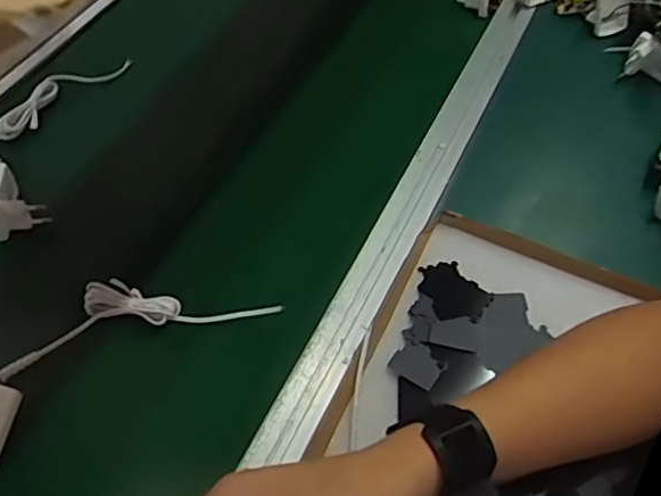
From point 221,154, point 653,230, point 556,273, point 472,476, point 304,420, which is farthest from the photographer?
point 221,154

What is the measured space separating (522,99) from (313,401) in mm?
414

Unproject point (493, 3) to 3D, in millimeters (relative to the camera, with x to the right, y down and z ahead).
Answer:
(191, -287, 756)

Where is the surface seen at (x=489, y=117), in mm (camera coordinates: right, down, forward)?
(166, -136, 669)

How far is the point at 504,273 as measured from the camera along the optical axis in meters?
0.526

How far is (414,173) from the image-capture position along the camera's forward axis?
2.006ft

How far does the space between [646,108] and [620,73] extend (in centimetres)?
5.3

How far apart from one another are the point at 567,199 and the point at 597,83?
7.55 inches

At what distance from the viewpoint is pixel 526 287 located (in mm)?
520

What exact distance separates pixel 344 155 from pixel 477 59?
0.184 metres

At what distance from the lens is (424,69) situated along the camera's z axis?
0.665m

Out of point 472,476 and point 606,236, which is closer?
point 472,476

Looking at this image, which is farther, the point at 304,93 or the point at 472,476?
the point at 304,93

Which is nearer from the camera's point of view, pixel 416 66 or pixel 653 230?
pixel 653 230

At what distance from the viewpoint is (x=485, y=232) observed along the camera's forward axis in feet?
1.782

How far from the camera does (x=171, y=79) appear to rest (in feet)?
2.274

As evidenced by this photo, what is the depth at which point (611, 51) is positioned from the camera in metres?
0.734

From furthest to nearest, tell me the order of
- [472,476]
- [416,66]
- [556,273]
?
[416,66] > [556,273] > [472,476]

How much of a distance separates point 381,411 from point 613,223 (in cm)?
29.6

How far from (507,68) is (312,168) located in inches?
9.60

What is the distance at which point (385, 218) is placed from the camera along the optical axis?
22.88 inches

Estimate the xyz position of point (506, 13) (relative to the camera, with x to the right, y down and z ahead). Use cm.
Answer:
(21.2, -28.3, 77.4)

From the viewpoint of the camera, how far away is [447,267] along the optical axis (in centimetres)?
52.1
